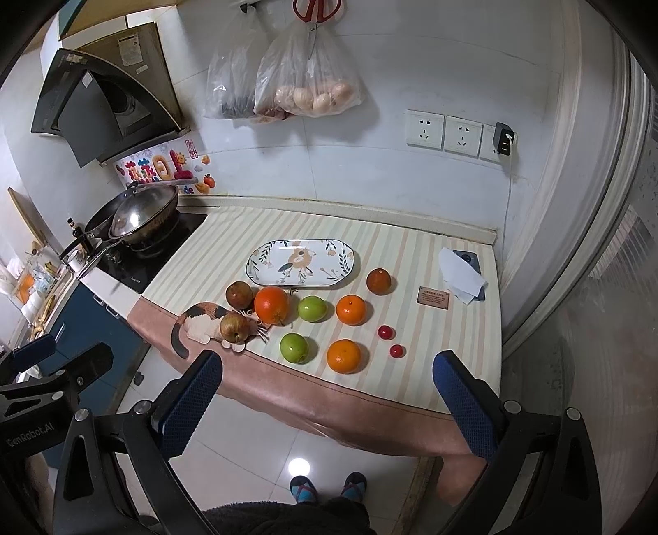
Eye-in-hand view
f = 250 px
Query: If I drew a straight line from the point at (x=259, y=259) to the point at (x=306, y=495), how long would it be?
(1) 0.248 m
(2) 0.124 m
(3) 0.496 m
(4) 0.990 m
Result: 4
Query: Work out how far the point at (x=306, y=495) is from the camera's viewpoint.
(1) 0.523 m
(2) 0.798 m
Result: 2
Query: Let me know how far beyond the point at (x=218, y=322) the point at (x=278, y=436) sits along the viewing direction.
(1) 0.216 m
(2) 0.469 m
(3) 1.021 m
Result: 2
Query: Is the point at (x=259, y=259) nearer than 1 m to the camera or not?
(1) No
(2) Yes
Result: 2
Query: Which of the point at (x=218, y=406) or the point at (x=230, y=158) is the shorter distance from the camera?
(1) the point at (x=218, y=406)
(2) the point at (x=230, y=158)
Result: 2
